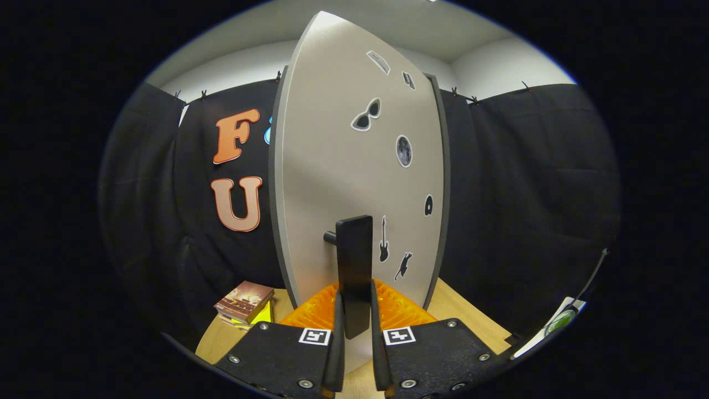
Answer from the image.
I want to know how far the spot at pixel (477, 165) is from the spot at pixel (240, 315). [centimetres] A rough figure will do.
roughly 143cm
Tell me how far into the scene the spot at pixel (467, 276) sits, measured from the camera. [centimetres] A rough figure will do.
100cm, roughly.
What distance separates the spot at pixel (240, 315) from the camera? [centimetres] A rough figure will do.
39cm.
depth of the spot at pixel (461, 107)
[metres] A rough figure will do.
I'd say 0.88m.
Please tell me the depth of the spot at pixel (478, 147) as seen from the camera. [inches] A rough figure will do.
It's about 36in away.
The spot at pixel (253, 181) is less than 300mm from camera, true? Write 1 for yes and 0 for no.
0
